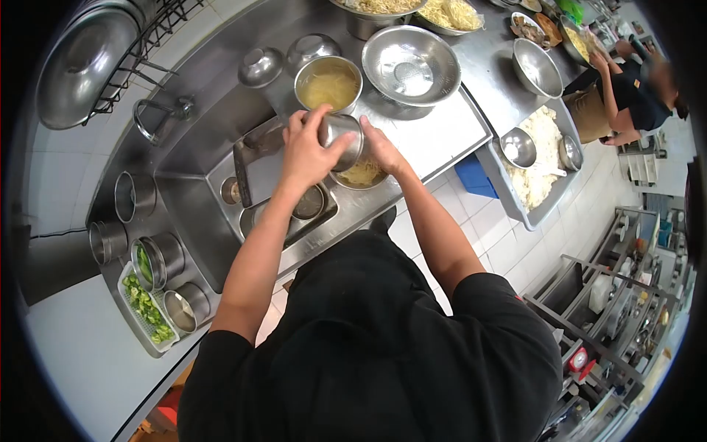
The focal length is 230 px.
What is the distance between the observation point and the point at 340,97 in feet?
1.692

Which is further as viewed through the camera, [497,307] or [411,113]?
[411,113]

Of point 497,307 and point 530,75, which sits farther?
point 530,75

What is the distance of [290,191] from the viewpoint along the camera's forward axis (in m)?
0.339

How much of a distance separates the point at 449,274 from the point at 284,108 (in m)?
0.586

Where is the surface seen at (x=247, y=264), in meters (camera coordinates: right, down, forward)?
(-0.169, 0.079, 0.315)

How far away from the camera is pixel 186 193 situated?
34.18 inches

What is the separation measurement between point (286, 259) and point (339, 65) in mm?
542

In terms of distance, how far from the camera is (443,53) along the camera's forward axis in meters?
0.488

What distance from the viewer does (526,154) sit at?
65.0 centimetres

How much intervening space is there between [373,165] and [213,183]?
81.0 cm

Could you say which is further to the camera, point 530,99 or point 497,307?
point 530,99

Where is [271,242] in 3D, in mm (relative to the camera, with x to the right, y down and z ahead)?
(-136, 46, 341)

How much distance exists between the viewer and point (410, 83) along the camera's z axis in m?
0.548

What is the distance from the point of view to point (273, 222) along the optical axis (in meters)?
0.336

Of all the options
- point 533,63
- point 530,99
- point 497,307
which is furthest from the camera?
point 530,99

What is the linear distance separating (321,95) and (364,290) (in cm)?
46.3

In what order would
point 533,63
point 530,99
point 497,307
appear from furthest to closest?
point 530,99 → point 533,63 → point 497,307

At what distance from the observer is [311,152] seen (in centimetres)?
33.9

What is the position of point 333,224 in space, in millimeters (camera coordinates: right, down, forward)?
(-62, 30, 592)

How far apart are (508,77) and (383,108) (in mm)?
488

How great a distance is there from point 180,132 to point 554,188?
152.3cm

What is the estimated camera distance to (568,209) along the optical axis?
1.444m
